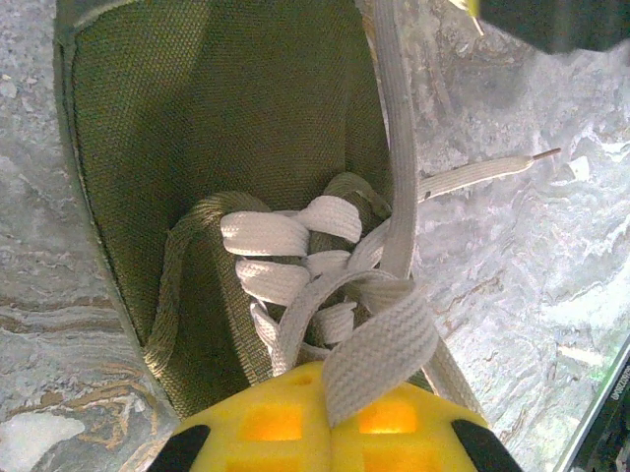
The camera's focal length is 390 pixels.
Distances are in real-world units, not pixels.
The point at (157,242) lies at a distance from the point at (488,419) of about 24.4 cm.
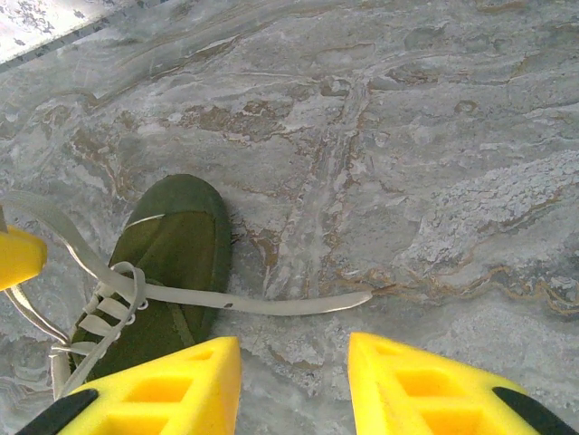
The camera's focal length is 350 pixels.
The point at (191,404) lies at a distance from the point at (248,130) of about 28.2 cm.
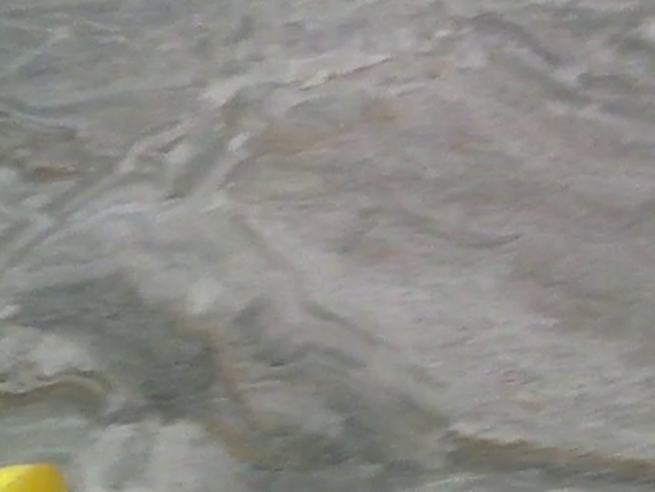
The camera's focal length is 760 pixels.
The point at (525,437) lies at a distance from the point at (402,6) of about 22.4 cm.
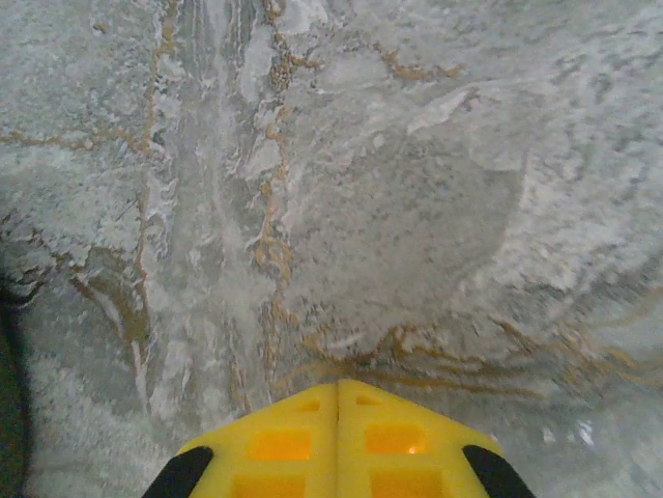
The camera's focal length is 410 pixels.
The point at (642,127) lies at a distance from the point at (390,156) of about 5.1 cm.
